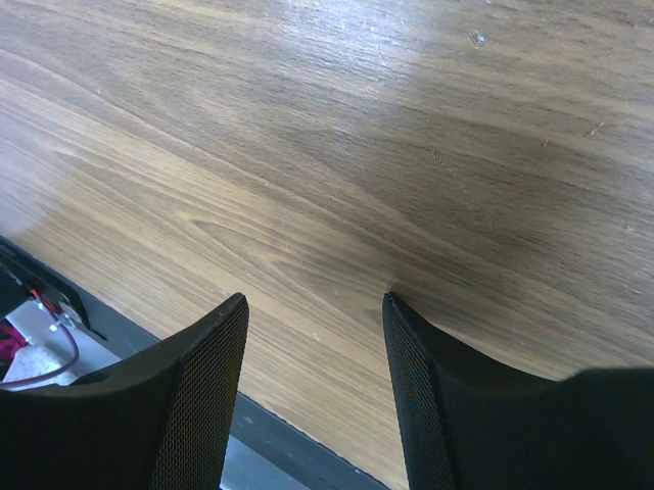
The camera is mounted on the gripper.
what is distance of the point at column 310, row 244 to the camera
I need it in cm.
Around 15 cm
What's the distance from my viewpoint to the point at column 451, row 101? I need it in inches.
Around 4 in
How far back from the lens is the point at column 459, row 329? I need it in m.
Around 0.14 m
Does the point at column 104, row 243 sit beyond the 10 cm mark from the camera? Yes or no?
Yes
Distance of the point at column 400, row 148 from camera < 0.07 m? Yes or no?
No
